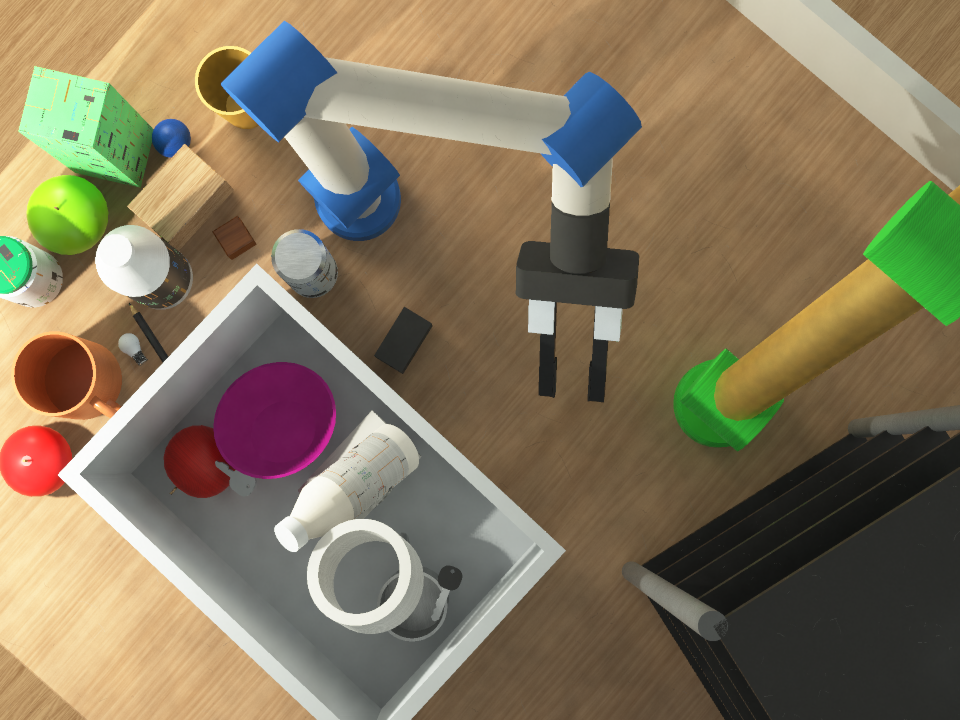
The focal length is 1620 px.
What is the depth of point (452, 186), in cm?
169.5
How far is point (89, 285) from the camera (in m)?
1.688
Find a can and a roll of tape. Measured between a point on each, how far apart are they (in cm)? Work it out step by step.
Can: at (304, 263), depth ≈ 155.5 cm
Roll of tape: at (329, 561), depth ≈ 148.9 cm
Gap in the image plane ≈ 27.9 cm
Depth gap = 155.5 − 148.9 = 6.6 cm
Distance = √(gap in the image plane² + depth gap²) = √(27.9² + 6.6²) = 28.7 cm
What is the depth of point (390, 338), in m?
1.651
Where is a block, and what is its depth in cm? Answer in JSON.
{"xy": [234, 238], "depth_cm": 166.1}
